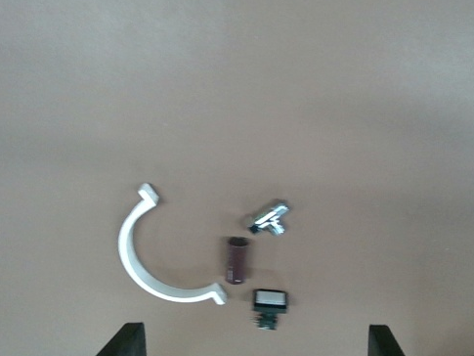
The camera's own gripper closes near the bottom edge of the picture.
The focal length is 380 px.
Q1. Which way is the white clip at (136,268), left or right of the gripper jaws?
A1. left

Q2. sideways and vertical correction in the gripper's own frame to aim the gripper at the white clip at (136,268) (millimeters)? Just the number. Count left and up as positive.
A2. [+193, -62]

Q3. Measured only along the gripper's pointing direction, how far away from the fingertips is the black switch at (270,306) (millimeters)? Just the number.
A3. 362

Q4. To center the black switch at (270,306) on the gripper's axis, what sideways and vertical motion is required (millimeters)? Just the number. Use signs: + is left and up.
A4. [+5, -117]

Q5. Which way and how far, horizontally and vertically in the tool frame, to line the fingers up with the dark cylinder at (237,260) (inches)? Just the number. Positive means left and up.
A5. [+2.0, -1.9]

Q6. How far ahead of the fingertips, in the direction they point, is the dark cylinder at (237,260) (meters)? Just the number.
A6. 0.353

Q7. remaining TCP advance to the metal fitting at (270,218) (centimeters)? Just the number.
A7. 34.1

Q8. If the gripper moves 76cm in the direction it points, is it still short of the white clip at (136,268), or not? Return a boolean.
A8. false

